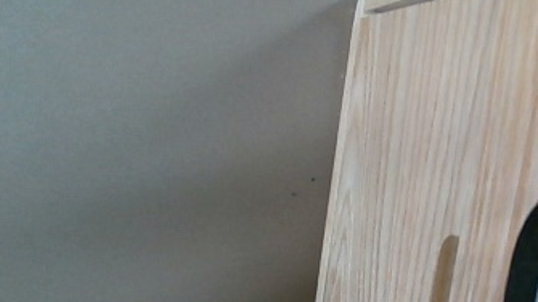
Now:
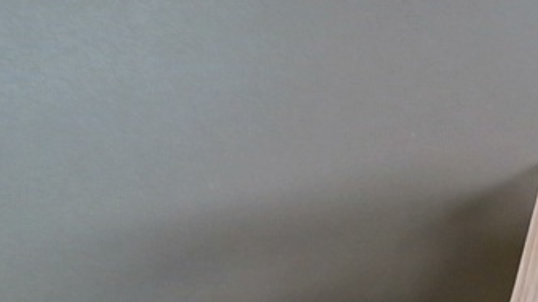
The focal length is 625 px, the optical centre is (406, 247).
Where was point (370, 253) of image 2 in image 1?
[135, 123]
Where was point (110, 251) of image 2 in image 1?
out of view
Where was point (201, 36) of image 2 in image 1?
out of view
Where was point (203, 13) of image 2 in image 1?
out of view
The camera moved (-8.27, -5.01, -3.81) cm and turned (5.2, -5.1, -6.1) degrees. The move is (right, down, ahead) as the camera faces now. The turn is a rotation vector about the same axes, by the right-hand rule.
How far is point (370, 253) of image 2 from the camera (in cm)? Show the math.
Match in image 1: (135, 123)
Lens distortion: small
With the camera's turn undone = (135, 123) rotated by (-5.2, 5.1, 6.1) degrees = (213, 160)
Shift in x = 213 - 370 = -157 px
Pixels from centre = 213 - 406 = -193 px
Depth = (focal length * move right - pixels from centre * move ahead) / shift = (625 * (-8.27) - (-193) * (-3.81)) / (-157) = (-5168.75 - 735.33) / (-157) = -5904.08 / (-157) = 37.6 cm
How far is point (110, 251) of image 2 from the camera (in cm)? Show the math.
Match in image 1: out of view, so can't triangulate
Depth ≈ 32.6 cm
